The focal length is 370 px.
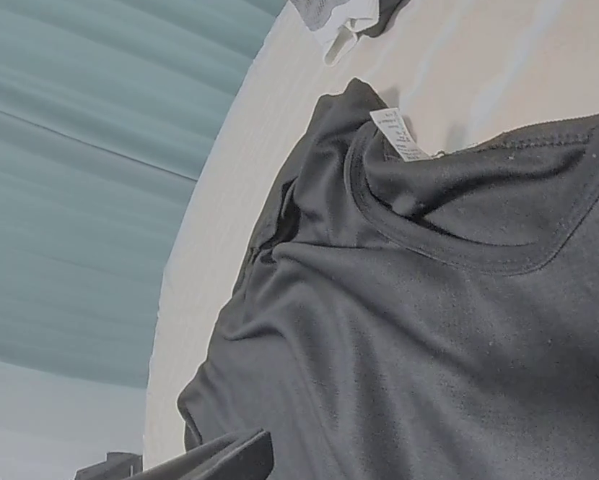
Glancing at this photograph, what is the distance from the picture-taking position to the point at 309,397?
0.218 m

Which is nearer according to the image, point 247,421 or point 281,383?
point 281,383

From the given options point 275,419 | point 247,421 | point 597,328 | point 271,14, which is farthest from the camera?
point 271,14

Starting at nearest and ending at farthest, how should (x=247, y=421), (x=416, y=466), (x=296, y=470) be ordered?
(x=416, y=466) → (x=296, y=470) → (x=247, y=421)

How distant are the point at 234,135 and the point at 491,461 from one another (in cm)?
90.9

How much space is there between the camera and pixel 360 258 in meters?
0.193

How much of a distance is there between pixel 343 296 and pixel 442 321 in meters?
0.074

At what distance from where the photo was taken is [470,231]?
14.2 centimetres

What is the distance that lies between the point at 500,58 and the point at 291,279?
20.0 cm

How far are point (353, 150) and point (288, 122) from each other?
268mm

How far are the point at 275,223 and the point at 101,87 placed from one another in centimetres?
156.9

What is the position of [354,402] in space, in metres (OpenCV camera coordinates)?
(0.023, 0.078, 0.173)

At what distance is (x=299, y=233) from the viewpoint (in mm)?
290

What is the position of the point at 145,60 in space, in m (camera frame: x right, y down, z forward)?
(-0.653, -0.698, 1.462)

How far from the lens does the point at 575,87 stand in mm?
111

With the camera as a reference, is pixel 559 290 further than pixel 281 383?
No

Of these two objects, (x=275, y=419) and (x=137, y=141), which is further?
(x=137, y=141)

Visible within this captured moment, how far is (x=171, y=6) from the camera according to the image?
1.354 metres

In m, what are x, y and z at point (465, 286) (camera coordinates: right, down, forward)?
(0.063, 0.018, 0.134)

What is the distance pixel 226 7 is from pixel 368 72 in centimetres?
137.2

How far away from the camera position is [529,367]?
9.7cm

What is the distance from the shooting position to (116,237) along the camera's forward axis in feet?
6.294

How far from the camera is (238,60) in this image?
151.1cm
